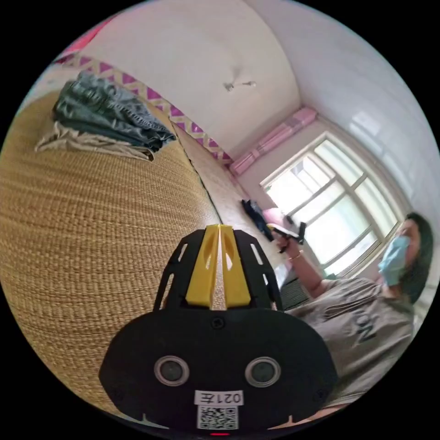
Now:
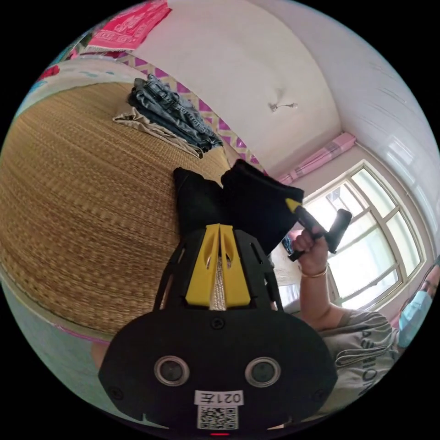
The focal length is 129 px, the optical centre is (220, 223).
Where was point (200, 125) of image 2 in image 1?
[144, 120]
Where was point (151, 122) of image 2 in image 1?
[80, 133]
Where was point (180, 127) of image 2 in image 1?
[118, 128]
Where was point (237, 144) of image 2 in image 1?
[193, 129]
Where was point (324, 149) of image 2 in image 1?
[284, 124]
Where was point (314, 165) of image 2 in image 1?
[275, 141]
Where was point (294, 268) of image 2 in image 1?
[274, 248]
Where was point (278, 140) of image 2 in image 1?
[236, 120]
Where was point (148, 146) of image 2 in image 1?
[79, 170]
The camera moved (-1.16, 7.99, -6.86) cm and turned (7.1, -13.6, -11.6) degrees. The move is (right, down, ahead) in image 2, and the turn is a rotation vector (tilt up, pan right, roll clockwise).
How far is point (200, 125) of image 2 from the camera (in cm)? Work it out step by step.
In image 1: (144, 120)
Lens distortion: too large to triangulate
Estimated depth ~ 38.9 cm
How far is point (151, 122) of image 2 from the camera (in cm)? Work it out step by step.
In image 1: (80, 133)
Lens distortion: too large to triangulate
Estimated depth ~ 29.0 cm
